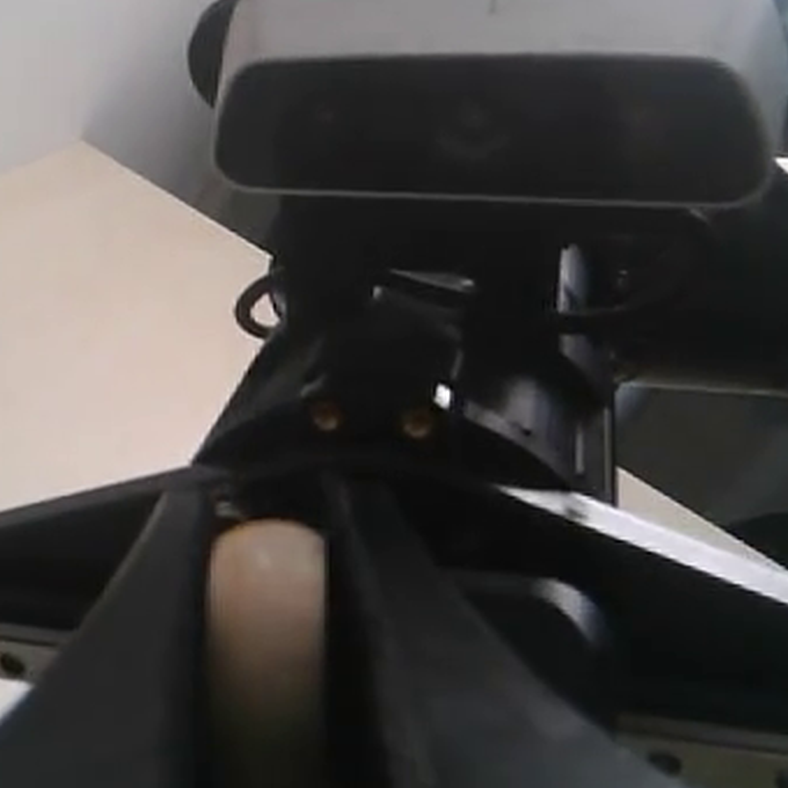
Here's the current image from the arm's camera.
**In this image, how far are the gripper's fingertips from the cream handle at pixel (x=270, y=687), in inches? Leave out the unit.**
1.3

